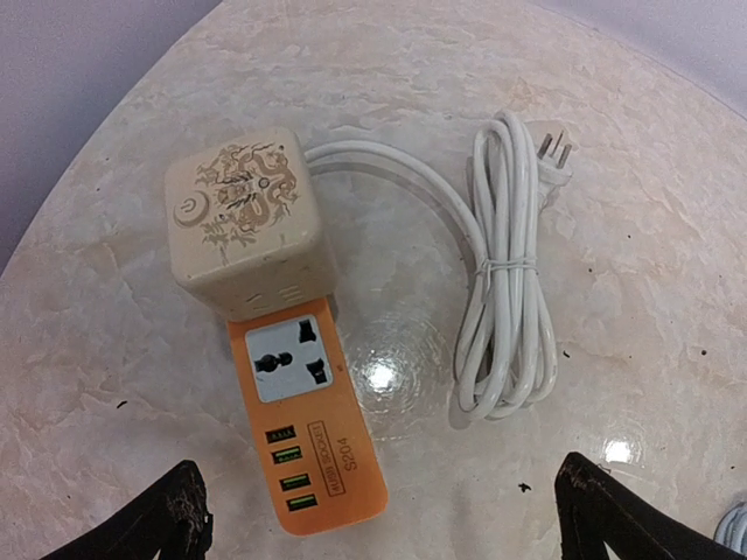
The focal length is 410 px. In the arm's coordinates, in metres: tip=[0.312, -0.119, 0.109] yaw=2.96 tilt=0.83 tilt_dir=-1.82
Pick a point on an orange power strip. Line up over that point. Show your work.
Orange power strip: pixel (322, 473)
Where the gripper would land: (367, 465)
Error right in the image: about -0.019 m
Error up in the image: about -0.003 m
Image right, in the arm's axes = (cos(yaw), sin(yaw)) = (cos(2.96), sin(2.96)) = (-0.984, 0.181)
Image up, in the arm's axes = (-sin(yaw), cos(yaw)) = (-0.181, -0.984)
Move = error right * image right + error up * image up = -0.019 * (-0.984, 0.181) + (-0.003) * (-0.181, -0.984) = (0.019, 0.000) m
Target = tip + move = (0.312, -0.119) + (0.019, 0.000) = (0.331, -0.119) m
Distance to move = sqrt(0.019^2 + 0.000^2) = 0.019 m
Lined up before moving (within 0.02 m)? 0.019 < 0.02, so yes
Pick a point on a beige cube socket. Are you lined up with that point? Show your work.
Beige cube socket: pixel (248, 239)
Where the gripper would land: (367, 465)
Error right in the image: about -0.041 m
Error up in the image: about 0.074 m
Image right, in the arm's axes = (cos(yaw), sin(yaw)) = (cos(2.96), sin(2.96)) = (-0.984, 0.181)
Image up, in the arm's axes = (-sin(yaw), cos(yaw)) = (-0.181, -0.984)
Move = error right * image right + error up * image up = -0.041 * (-0.984, 0.181) + 0.074 * (-0.181, -0.984) = (0.027, -0.080) m
Target = tip + move = (0.312, -0.119) + (0.027, -0.080) = (0.339, -0.199) m
Distance to move = sqrt(0.027^2 + (-0.080)^2) = 0.084 m
Lined up (within 0.02 m)? 0.084 >= 0.02, so no
